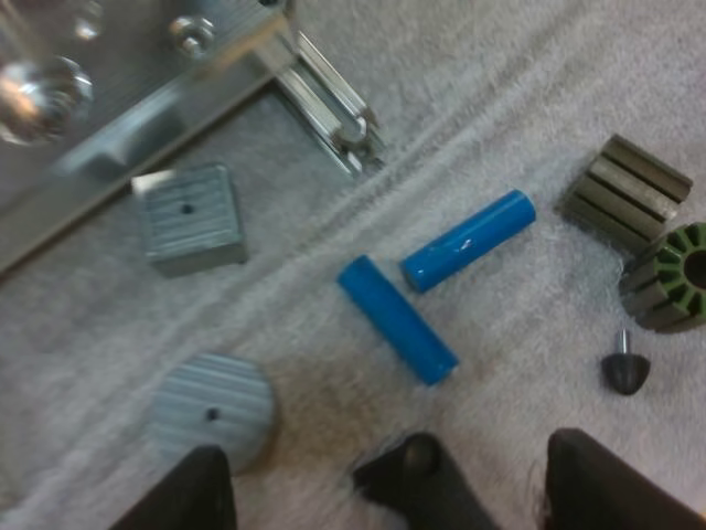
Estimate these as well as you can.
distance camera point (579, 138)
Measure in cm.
~33.2 centimeters

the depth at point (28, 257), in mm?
~318 millimeters

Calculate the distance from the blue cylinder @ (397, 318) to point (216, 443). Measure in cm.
~9.2 centimeters

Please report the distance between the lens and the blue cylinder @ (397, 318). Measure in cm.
~29.6 centimeters

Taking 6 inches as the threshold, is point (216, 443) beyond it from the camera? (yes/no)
yes

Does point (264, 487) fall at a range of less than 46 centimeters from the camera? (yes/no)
yes

